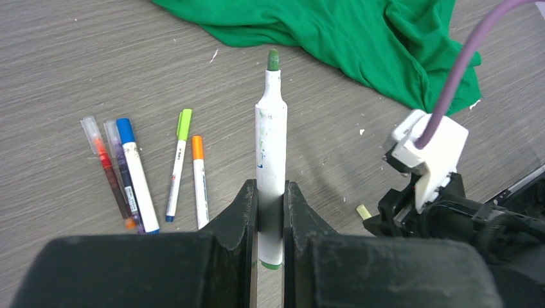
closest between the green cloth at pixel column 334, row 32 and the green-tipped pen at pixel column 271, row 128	the green-tipped pen
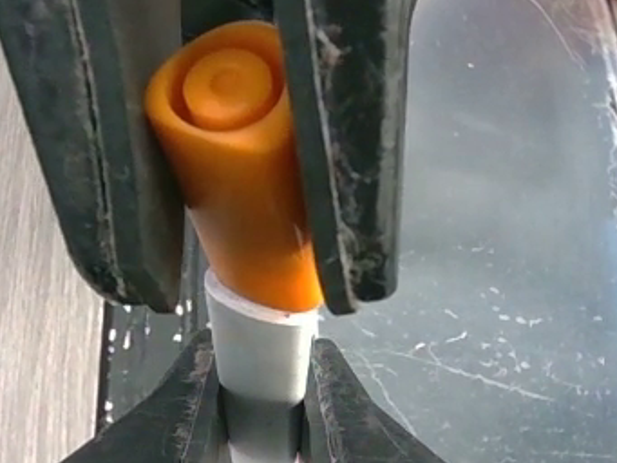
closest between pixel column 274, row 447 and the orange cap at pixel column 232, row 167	the orange cap at pixel column 232, row 167
